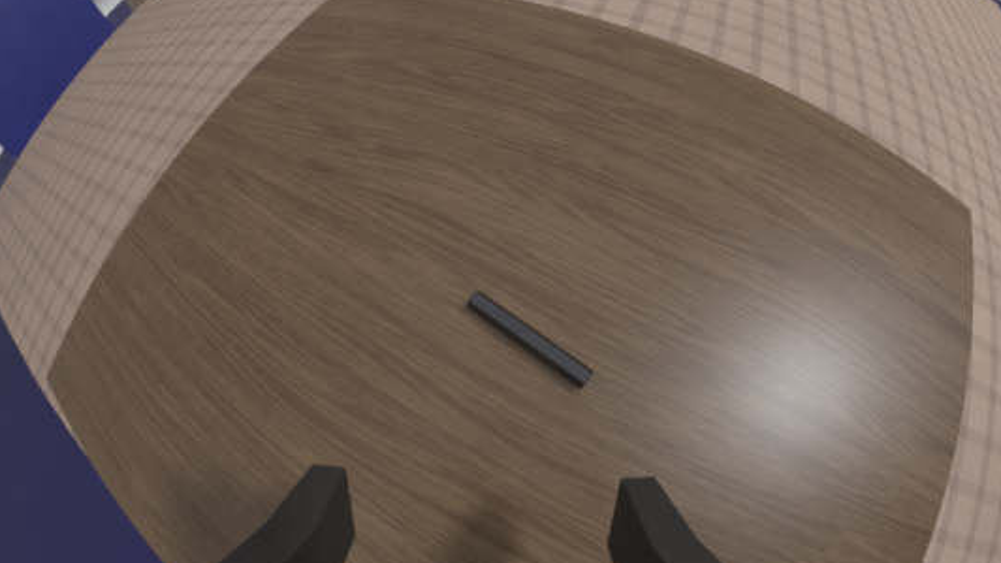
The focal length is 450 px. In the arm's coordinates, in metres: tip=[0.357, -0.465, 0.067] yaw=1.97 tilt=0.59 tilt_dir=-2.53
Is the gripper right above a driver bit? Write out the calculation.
Driver bit: at (529, 339)
Spot straight below the gripper: (504, 498)
Offset right in the image ≈ 0.008 m
Offset up in the image ≈ 0.064 m
Image right, in the arm's axes = (cos(yaw), sin(yaw)) = (cos(1.97), sin(1.97)) = (-0.389, 0.921)
Image up, in the arm's axes = (-sin(yaw), cos(yaw)) = (-0.921, -0.389)
Move = offset right × image right + offset up × image up = 0.008 × (-0.389, 0.921) + 0.064 × (-0.921, -0.389) = (-0.062, -0.018) m
Goal = tip + move = (0.357, -0.465) + (-0.062, -0.018) = (0.295, -0.483) m
Length of the move = √((-0.062)² + (-0.018)²) = 0.065 m
Lined up (within 0.02 m)? 0.065 ≥ 0.02, so no
